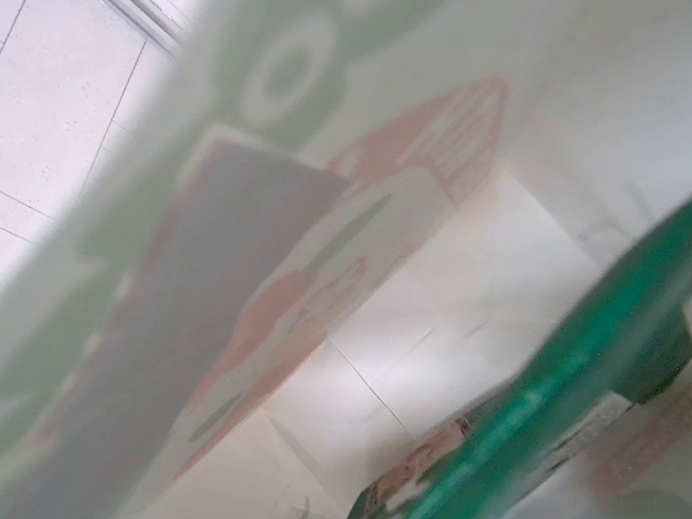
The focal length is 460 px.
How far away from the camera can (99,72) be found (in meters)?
0.626

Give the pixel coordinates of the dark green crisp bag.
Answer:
(520, 412)

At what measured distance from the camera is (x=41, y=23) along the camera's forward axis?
584 mm

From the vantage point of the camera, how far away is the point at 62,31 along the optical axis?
1.967 feet

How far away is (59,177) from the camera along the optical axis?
1.925 feet
